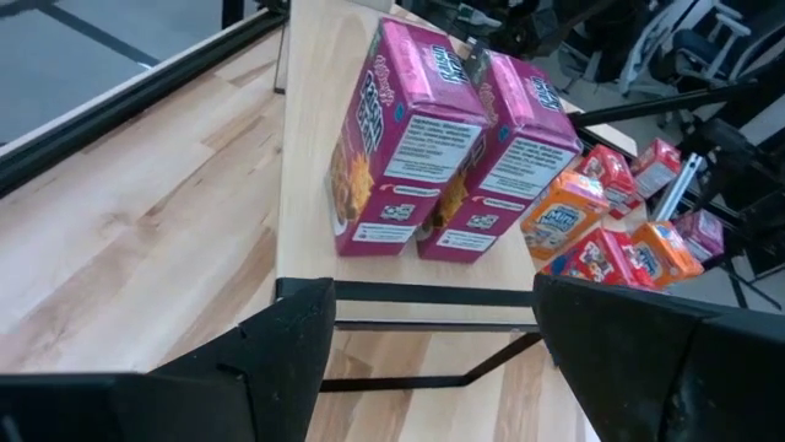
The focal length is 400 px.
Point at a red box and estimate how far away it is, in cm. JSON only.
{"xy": [604, 166], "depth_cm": 53.6}
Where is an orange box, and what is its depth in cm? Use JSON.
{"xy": [666, 258], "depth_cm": 45.6}
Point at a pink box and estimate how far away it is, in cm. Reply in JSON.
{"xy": [528, 147], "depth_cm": 19.8}
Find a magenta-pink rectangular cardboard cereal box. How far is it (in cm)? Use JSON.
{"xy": [415, 122], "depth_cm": 17.6}
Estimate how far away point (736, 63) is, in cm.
341.9
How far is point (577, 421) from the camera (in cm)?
42.7
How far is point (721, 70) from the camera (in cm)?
348.4
